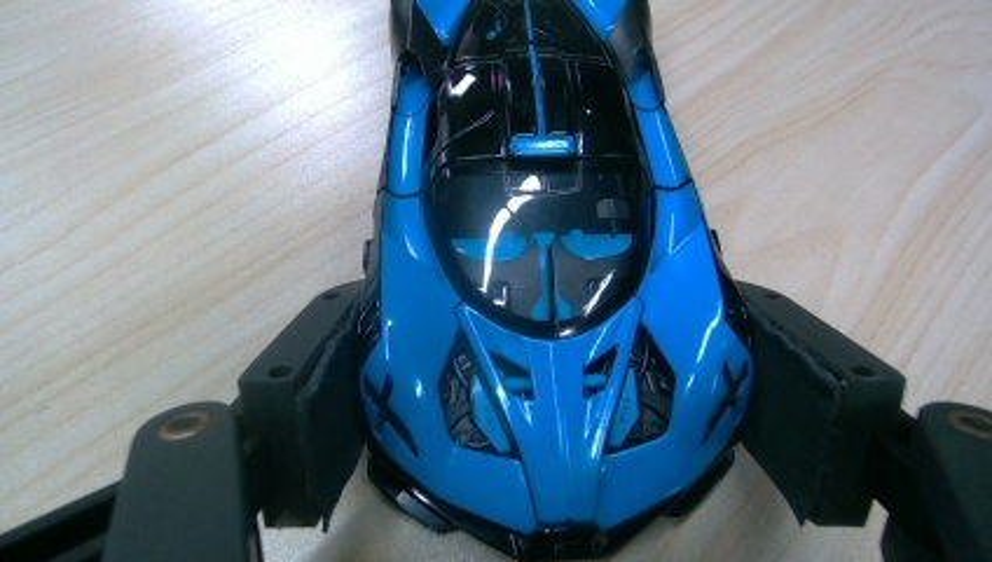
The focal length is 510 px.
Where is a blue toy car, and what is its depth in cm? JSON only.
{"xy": [555, 368], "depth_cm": 7.3}
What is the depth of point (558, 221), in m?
0.079
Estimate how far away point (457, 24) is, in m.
0.094
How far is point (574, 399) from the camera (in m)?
0.072
